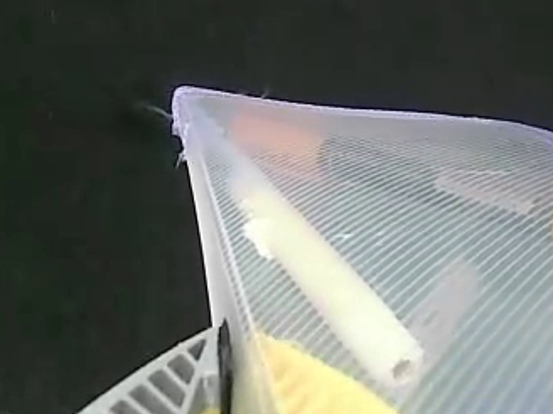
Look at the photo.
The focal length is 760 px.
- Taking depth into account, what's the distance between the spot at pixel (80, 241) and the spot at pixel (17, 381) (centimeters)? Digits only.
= 6.1
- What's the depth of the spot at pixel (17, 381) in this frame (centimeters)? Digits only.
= 31.0
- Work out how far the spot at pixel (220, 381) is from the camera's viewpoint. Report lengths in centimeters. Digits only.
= 12.8
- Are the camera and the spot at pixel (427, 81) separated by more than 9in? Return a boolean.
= True
